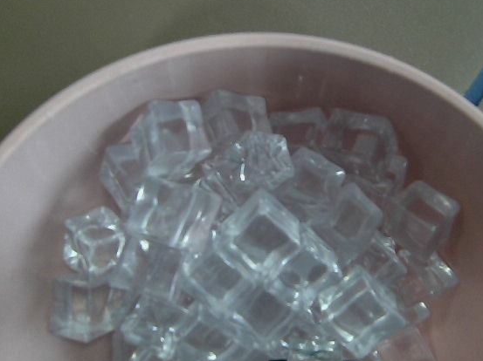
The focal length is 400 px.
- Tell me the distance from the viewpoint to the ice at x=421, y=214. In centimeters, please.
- 17.0cm.
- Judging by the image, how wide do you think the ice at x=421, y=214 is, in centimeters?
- 2.9cm.
